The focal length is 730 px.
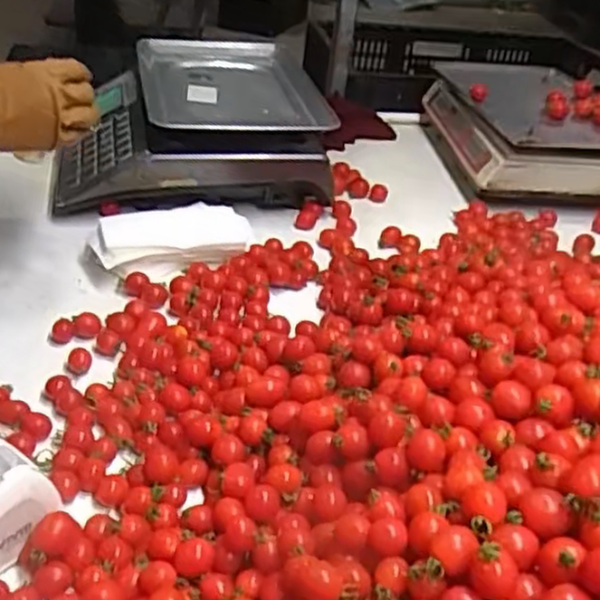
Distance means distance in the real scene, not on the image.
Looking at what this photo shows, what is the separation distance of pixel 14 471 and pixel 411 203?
73.3cm

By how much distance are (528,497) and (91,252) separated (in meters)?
0.57

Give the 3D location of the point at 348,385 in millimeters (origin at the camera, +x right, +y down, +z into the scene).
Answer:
(39, 69, 593)

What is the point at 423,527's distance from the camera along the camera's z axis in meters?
0.44

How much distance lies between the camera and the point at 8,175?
0.99m

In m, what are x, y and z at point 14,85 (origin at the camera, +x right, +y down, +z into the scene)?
(-0.258, -0.193, 0.648)

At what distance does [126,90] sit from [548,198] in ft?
2.08

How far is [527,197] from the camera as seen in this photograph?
1043 mm

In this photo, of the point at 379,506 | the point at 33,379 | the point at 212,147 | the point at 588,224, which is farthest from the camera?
the point at 588,224

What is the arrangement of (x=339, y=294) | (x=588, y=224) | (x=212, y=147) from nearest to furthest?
(x=339, y=294) → (x=212, y=147) → (x=588, y=224)

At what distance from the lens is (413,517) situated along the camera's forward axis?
0.45 meters

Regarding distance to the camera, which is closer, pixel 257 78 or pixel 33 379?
pixel 33 379

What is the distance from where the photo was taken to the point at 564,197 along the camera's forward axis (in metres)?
1.04

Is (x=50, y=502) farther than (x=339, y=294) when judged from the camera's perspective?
No

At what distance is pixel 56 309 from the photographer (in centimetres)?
75.6

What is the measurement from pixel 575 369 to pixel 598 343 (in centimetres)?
5.1

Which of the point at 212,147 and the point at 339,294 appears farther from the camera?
the point at 212,147

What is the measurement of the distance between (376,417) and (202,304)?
0.30 m

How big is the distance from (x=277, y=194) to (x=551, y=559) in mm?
641

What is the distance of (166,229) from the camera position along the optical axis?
0.89m

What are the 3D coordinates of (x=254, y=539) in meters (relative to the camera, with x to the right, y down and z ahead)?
(-0.030, 0.161, 0.482)

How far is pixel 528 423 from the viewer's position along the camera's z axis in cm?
50.6

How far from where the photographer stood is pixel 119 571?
488 mm
